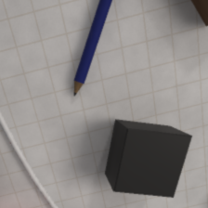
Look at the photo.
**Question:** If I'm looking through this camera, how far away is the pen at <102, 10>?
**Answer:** 8.3 inches

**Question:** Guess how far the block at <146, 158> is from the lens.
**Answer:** 7.8 inches

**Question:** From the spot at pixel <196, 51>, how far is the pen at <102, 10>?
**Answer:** 3.8 inches

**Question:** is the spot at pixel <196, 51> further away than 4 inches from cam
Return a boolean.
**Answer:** true

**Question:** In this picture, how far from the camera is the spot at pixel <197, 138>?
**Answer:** 10.0 inches

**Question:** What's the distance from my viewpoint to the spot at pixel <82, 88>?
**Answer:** 8.8 inches

